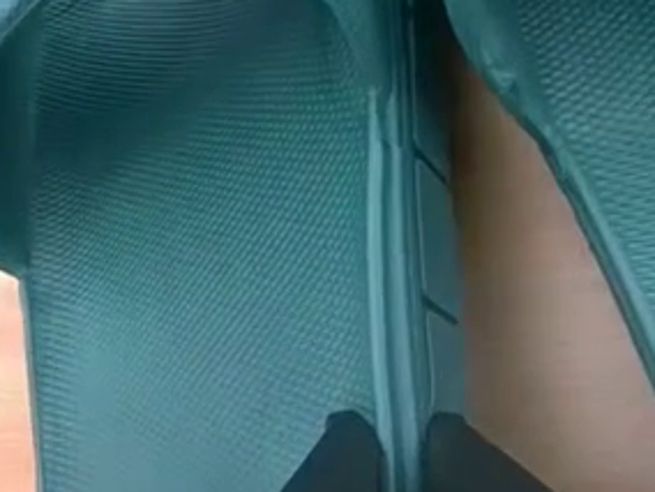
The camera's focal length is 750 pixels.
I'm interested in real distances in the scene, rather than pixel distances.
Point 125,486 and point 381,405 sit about 5.2 cm from each other.
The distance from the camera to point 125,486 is 12.7 cm.
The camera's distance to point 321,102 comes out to 13.0 cm.
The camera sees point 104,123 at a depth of 14.9 cm.
